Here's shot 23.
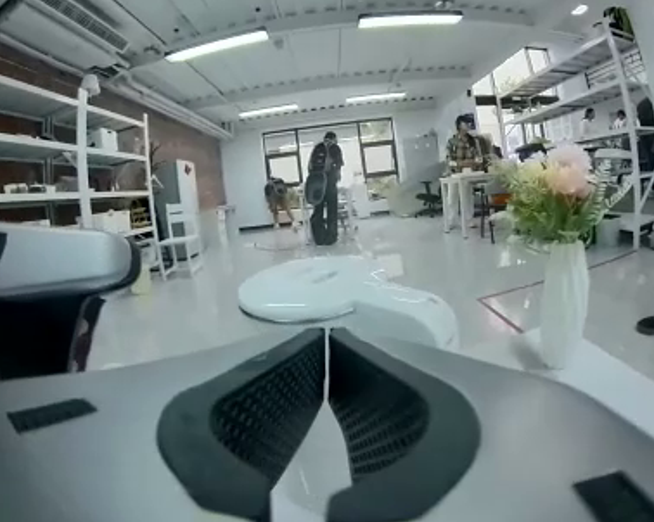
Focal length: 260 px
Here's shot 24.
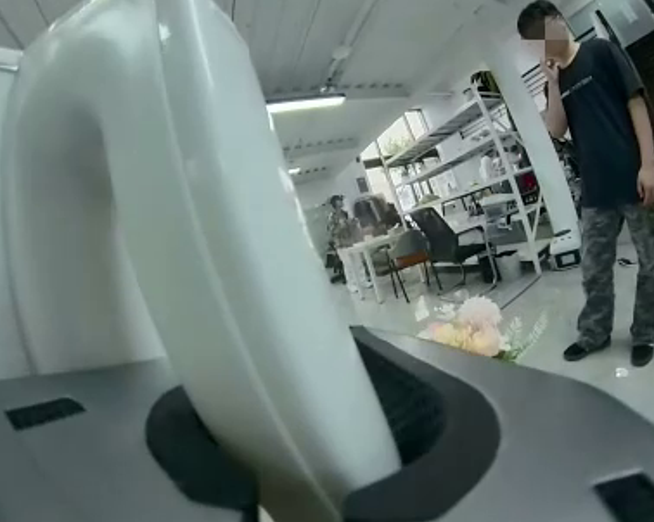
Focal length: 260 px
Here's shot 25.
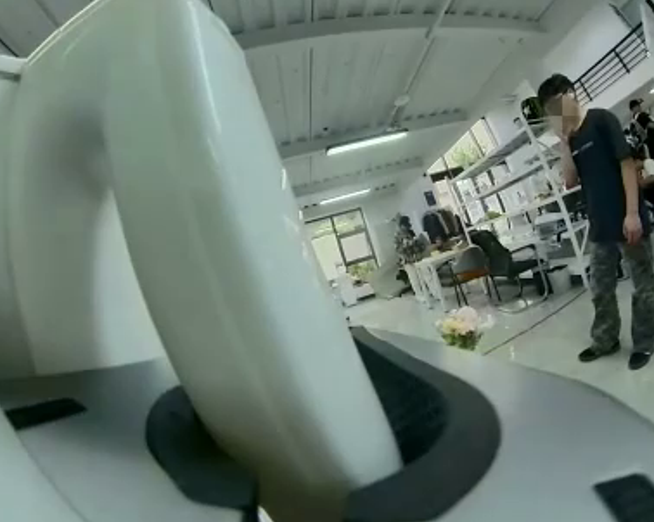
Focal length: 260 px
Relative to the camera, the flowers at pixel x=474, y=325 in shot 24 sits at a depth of 0.57 m.
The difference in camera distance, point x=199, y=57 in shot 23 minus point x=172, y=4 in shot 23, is 1.67 m.
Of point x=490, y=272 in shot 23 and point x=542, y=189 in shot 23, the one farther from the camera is point x=490, y=272 in shot 23.
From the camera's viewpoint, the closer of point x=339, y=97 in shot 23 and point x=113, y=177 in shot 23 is point x=113, y=177 in shot 23.
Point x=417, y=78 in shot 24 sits 4.59 m from the camera.
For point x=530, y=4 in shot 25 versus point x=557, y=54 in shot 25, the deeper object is point x=557, y=54 in shot 25.
